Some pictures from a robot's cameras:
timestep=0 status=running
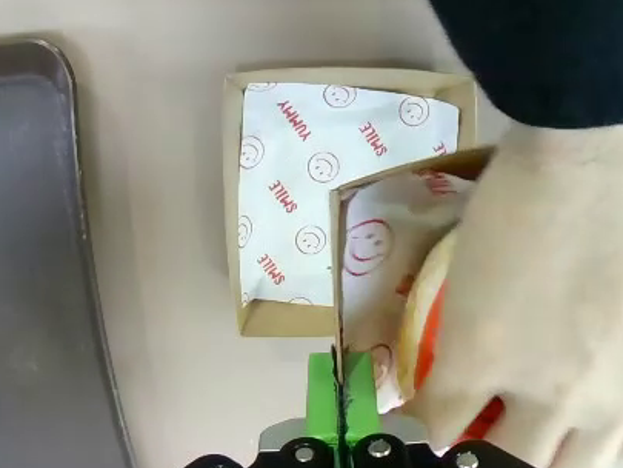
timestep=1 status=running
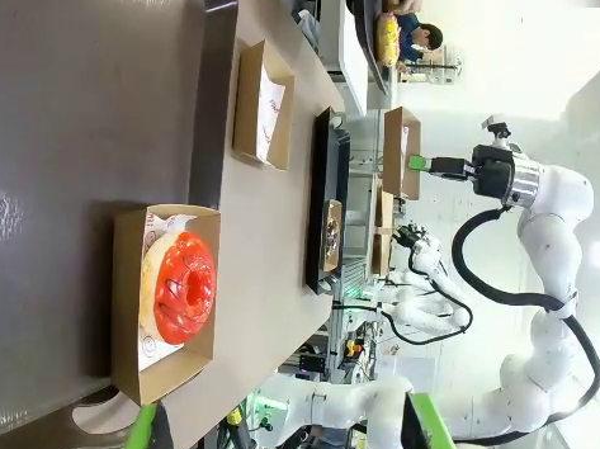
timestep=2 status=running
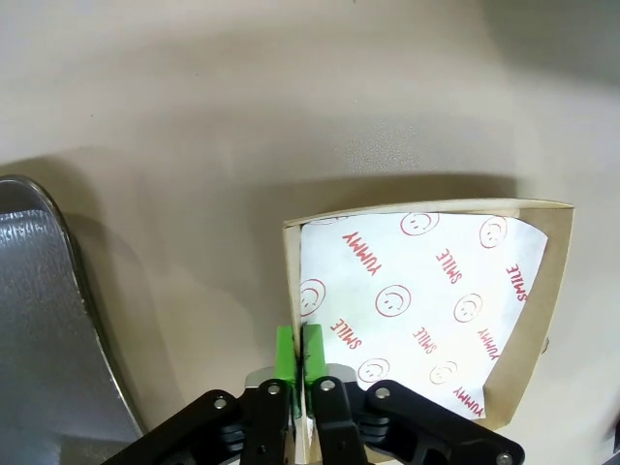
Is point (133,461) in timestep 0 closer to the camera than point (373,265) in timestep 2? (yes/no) No
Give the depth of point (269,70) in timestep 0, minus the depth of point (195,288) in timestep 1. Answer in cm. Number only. -8.1
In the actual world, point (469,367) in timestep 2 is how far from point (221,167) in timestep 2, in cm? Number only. 17.2
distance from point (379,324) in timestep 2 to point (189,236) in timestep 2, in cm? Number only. 9.7
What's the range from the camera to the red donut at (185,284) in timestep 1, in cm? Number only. 34.5
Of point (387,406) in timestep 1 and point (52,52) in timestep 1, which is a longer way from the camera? point (387,406) in timestep 1
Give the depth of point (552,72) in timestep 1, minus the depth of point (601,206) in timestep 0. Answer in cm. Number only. 370.1
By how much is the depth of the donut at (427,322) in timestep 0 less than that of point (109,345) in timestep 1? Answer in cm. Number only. 15.6
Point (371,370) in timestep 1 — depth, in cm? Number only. 284.4
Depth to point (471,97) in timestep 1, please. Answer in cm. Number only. 424.8
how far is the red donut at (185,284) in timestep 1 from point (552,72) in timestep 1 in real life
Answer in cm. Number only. 456.2
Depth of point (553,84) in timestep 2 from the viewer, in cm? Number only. 13.5
